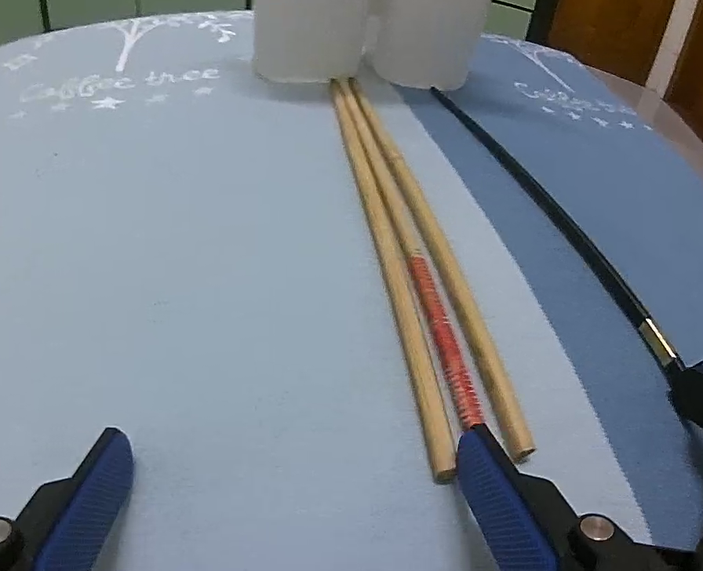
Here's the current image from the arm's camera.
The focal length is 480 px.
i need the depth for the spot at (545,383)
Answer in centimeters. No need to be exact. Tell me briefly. Roughly 15 cm.
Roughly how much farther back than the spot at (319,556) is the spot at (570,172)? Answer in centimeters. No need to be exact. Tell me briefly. It's 15 cm farther away.
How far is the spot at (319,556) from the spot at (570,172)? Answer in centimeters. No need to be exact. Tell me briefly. Close to 24 cm.
